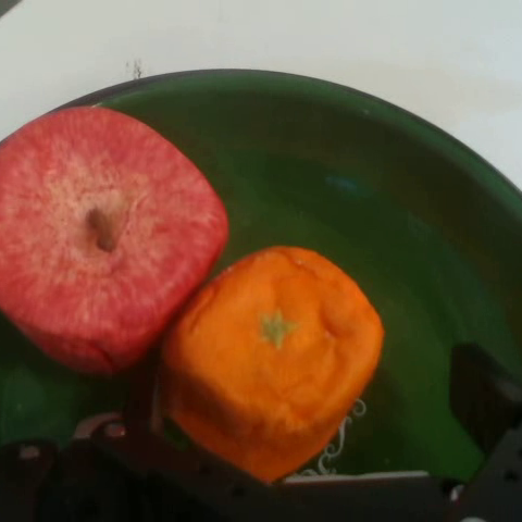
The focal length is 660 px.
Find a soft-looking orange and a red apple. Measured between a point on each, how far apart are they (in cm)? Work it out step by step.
Soft-looking orange: pixel (273, 352), depth ≈ 16.8 cm
Red apple: pixel (94, 251), depth ≈ 17.0 cm
Offset in the image plane ≈ 5.3 cm
Depth offset = 17.0 - 16.8 = 0.2 cm
Total distance = √(offset in the image plane² + depth offset²) = √(5.3² + 0.2²) = 5.3 cm
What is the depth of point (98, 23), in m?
0.271
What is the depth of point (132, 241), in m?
0.172
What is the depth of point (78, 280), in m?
0.166
